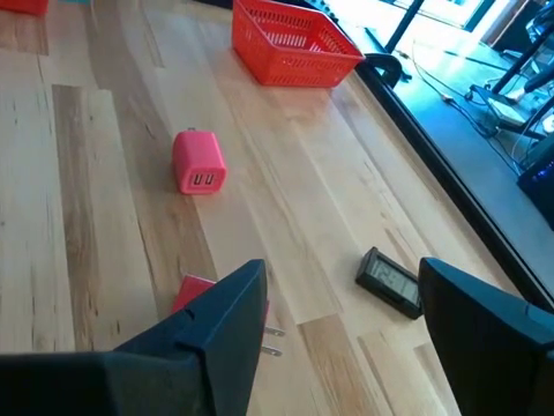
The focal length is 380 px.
- Between the red charger at (200, 163) and the spot at (480, 156), how much farther out is the latter? (Unit: cm) Digits only.
= 232
- what is distance of the spot at (465, 28) to the camera
(Unit: cm) Digits only.
= 400
- How far from the camera would you say the spot at (470, 281) is? (Unit: cm) Digits only.
= 8
- Work out how far the spot at (540, 46) is from the camera's viewpoint. (Unit: cm) Digits only.
= 300
